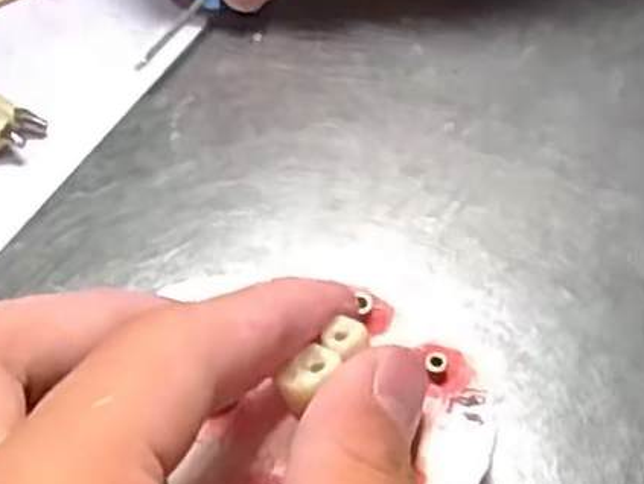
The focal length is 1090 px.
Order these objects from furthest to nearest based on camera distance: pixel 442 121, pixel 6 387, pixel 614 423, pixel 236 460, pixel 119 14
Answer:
1. pixel 119 14
2. pixel 442 121
3. pixel 614 423
4. pixel 236 460
5. pixel 6 387

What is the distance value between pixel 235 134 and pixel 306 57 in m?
0.030

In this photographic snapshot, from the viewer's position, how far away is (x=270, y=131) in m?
0.253

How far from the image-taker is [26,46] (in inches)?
10.71

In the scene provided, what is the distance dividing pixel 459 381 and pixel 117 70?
12.4 cm

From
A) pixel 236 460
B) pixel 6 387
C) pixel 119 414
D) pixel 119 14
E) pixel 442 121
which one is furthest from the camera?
pixel 119 14

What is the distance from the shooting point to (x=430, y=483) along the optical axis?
182 millimetres

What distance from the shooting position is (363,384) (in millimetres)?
173

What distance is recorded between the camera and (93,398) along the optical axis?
0.430 feet

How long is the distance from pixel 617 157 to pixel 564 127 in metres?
0.014

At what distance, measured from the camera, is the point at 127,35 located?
0.277 metres

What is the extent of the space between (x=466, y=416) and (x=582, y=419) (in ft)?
0.092

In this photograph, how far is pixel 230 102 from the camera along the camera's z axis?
0.260 meters

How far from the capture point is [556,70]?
0.266 m

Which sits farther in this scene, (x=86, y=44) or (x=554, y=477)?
(x=86, y=44)

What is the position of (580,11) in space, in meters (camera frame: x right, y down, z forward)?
(0.064, -0.057, 0.284)

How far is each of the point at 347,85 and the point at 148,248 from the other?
0.216 ft

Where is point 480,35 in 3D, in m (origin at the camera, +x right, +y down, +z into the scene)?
(0.039, -0.050, 0.276)

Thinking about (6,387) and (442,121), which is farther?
(442,121)

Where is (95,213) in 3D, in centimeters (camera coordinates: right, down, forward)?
(-5.0, -0.6, 23.7)

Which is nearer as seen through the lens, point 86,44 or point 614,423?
point 614,423

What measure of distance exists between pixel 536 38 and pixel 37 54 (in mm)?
123

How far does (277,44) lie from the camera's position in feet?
0.890
